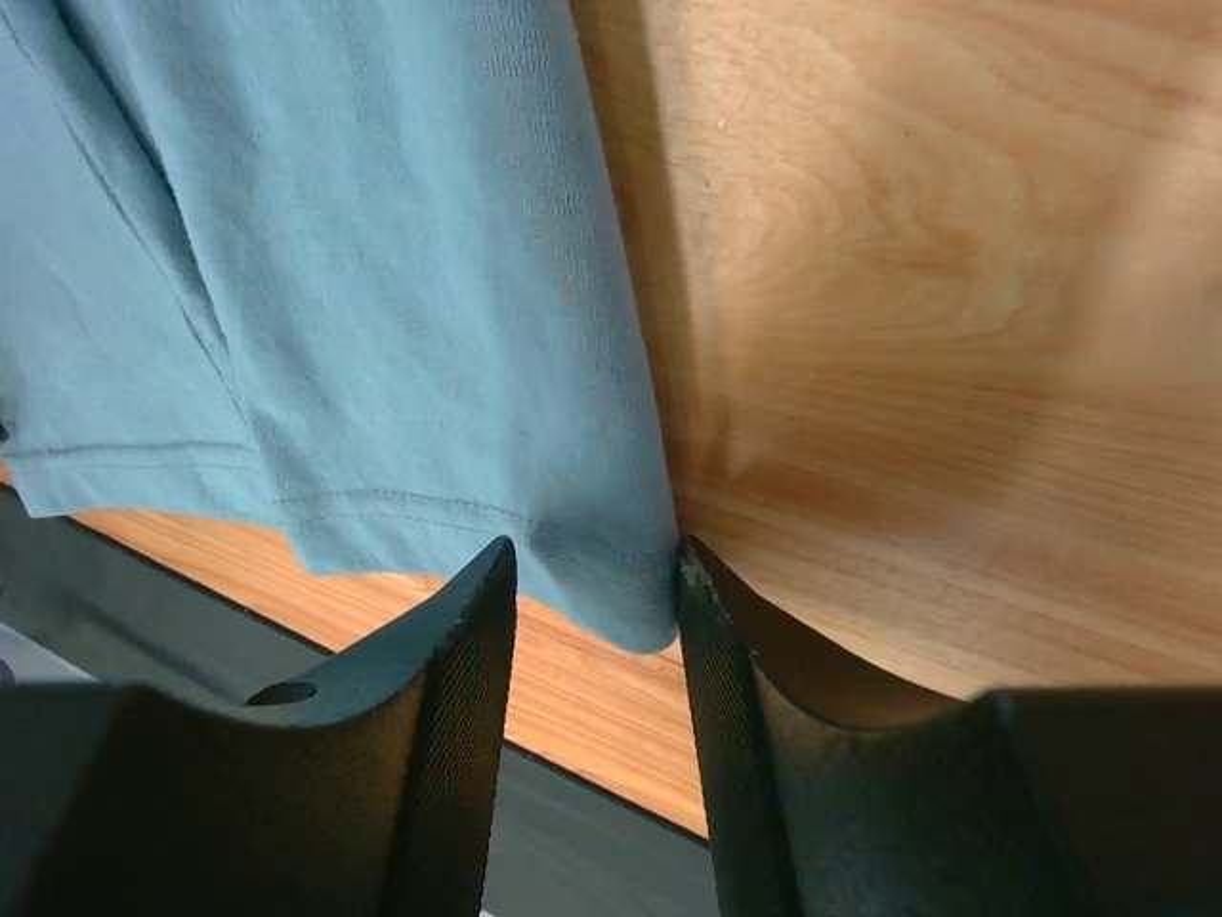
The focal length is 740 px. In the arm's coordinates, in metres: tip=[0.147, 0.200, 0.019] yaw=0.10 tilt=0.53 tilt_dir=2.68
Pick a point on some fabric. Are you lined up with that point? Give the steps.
Fabric: at (316, 295)
Going straight down, the gripper lands at: (597, 556)
Offset right in the picture: about -0.062 m
Offset up in the picture: about 0.044 m
Picture right, in the arm's axes = (cos(yaw), sin(yaw)) = (cos(0.10), sin(0.10)) = (0.995, 0.100)
Picture up, in the arm's axes = (-sin(yaw), cos(yaw)) = (-0.100, 0.995)
Move = offset right * picture right + offset up * picture up = -0.062 * (0.995, 0.100) + 0.044 * (-0.100, 0.995) = (-0.066, 0.038) m
Goal = tip + move = (0.147, 0.200) + (-0.066, 0.038) = (0.081, 0.238) m
Length of the move = sqrt((-0.066)^2 + 0.038^2) = 0.076 m
Lined up (within 0.02 m)? 0.076 >= 0.02, so no
